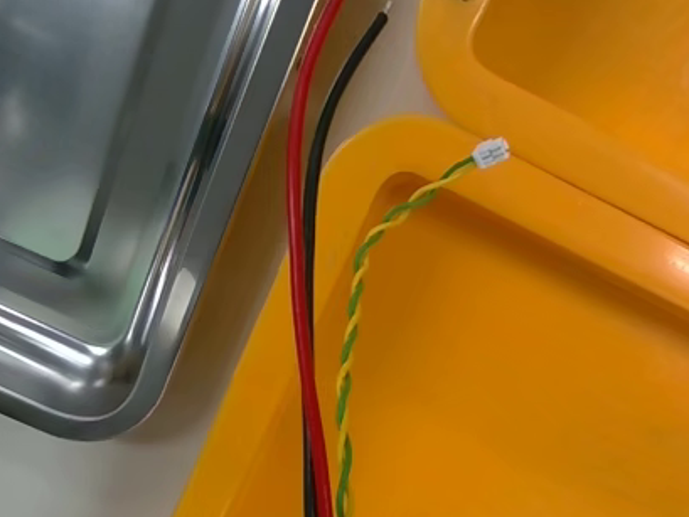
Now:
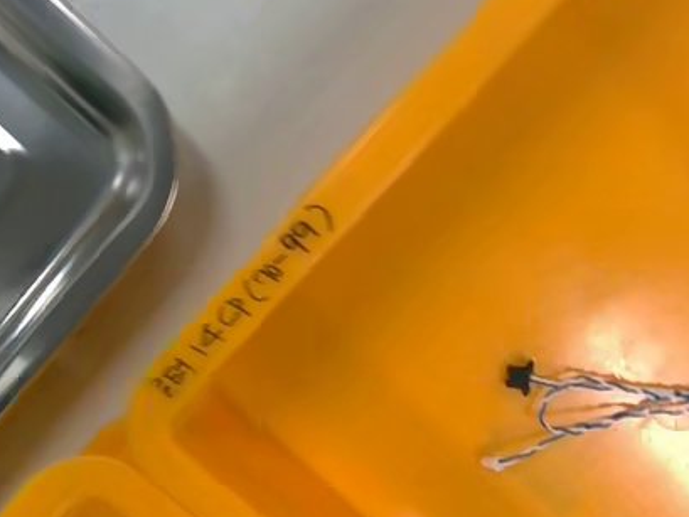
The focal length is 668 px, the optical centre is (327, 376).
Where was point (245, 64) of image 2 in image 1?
out of view
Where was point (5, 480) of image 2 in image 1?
[262, 269]
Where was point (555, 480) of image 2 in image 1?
out of view
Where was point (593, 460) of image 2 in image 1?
out of view
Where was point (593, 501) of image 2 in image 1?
out of view
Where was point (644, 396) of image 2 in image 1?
out of view
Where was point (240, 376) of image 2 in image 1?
[496, 53]
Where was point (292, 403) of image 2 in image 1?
[567, 67]
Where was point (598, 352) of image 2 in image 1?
out of view
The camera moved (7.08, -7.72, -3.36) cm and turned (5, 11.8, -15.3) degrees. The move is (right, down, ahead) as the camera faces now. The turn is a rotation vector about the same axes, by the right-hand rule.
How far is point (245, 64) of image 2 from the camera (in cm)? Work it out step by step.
Same point in image 1: out of view, so can't triangulate
Depth ≈ 24.9 cm
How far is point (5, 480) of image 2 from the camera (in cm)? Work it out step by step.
Same point in image 1: (262, 269)
Lens distortion: small
Corrected for the turn = (262, 269) rotated by (-5, -11.8, 15.3) degrees = (146, 292)
Parallax in y = 292 − 480 = -188 px
Pixels from centre = 292 − 376 = -84 px
Depth = (focal length × move down − pixels from centre × move ahead) ÷ parallax = (668 × (-7.72) − (-84) × (-3.36)) ÷ (-188) = (-5156.96 − 282.24) ÷ (-188) = -5439.2 ÷ (-188) = 28.9 cm
